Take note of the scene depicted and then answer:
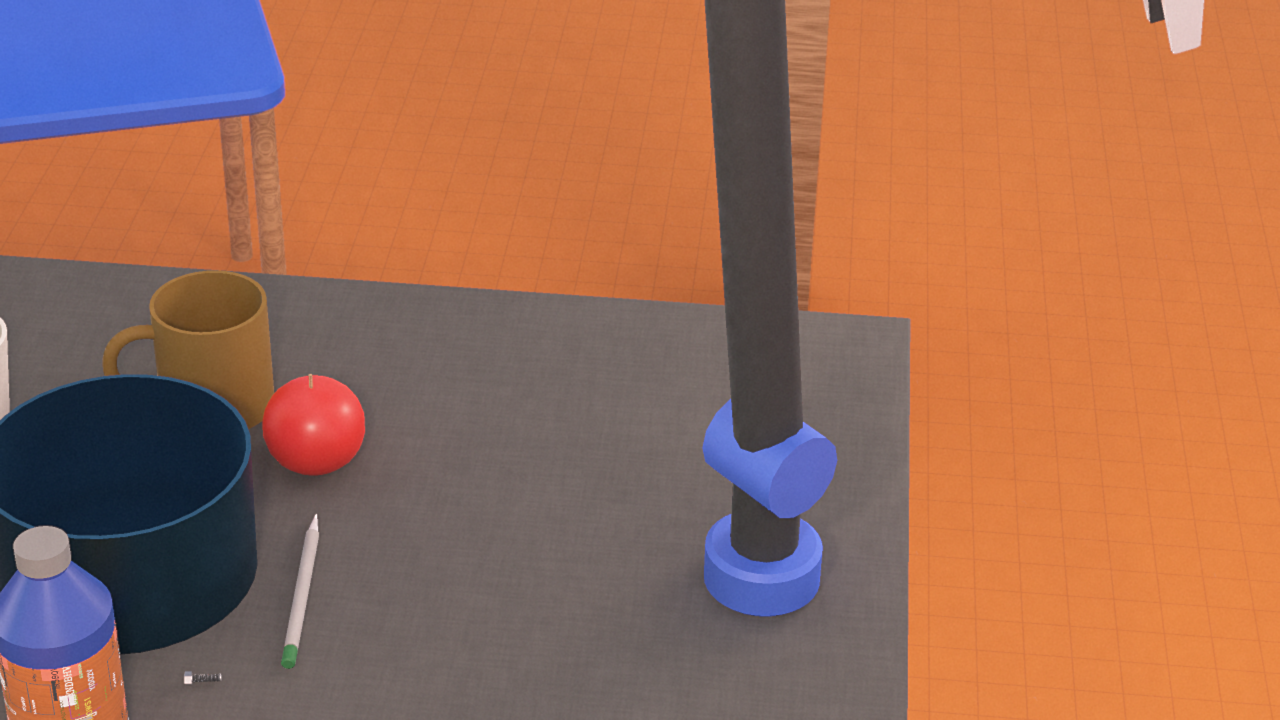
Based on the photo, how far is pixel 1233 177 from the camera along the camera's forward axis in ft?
11.29

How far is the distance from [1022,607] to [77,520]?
133.3 cm

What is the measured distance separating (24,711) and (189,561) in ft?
0.49

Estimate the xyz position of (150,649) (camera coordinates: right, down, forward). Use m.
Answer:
(-0.305, 0.180, 1.518)

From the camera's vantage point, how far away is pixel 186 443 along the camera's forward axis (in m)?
1.62

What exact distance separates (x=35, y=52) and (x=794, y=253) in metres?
1.53

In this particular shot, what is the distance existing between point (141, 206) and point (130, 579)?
75.09 inches

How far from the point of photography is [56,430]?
1594mm

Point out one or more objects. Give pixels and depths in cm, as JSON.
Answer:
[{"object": "bottle", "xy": [58, 636], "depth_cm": 135.7}, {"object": "pen", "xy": [300, 596], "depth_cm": 155.0}]

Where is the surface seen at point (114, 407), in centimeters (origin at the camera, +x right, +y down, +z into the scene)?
(-34.6, 3.1, 160.5)

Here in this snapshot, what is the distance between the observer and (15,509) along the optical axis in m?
1.59

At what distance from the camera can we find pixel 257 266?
3203 millimetres

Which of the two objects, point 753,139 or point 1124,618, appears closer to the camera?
point 753,139

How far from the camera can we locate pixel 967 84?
3650 millimetres

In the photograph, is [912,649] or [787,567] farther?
[912,649]

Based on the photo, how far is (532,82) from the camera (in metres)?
3.63

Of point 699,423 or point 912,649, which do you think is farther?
point 912,649

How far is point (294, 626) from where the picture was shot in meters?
1.53
